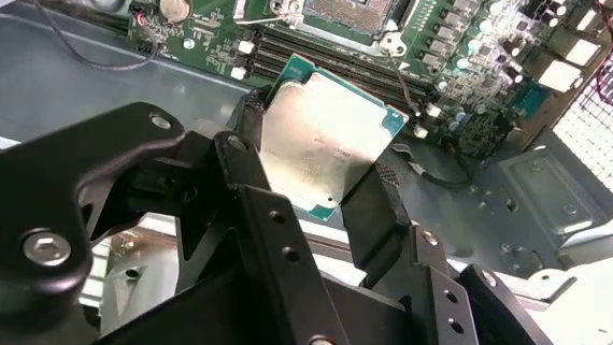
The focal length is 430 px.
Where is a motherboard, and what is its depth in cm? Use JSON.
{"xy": [464, 20], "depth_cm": 29.4}
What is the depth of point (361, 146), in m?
0.151
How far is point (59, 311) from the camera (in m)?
0.062
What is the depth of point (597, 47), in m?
0.274
